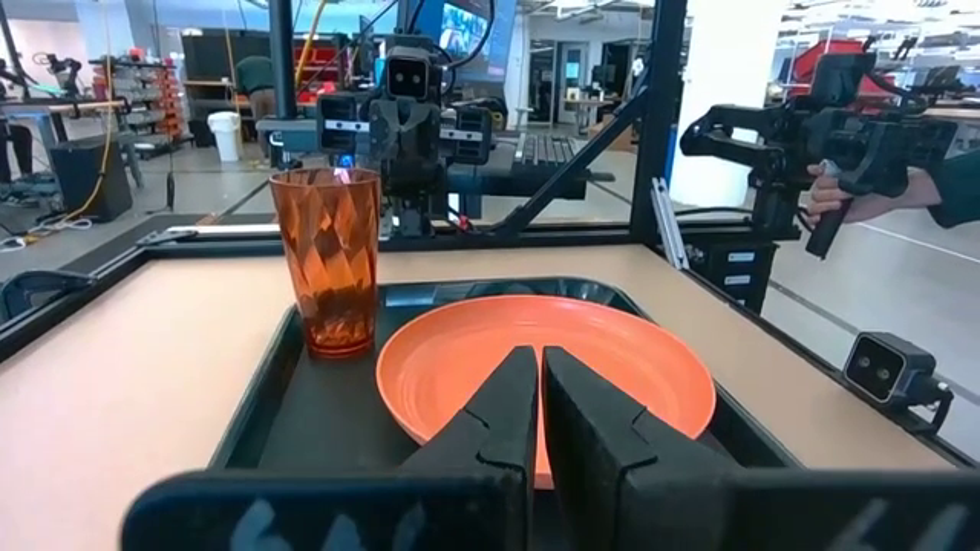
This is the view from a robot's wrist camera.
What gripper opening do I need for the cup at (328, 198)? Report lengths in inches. Approximately 2.8 in
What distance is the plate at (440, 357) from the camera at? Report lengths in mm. Approximately 414 mm
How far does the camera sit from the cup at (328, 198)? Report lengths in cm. Approximately 38.1 cm
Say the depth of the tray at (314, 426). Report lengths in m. Approximately 0.354 m
